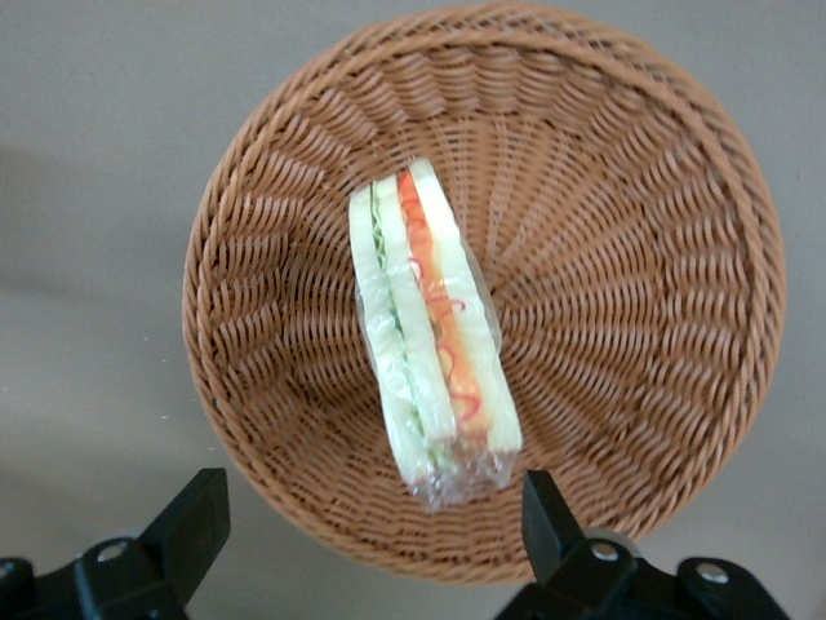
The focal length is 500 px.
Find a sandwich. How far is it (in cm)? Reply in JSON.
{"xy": [433, 341], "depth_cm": 20.0}
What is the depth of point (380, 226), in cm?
23.8
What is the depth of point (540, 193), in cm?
26.7
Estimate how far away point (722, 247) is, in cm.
24.4
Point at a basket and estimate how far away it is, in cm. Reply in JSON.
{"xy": [621, 258], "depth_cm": 27.3}
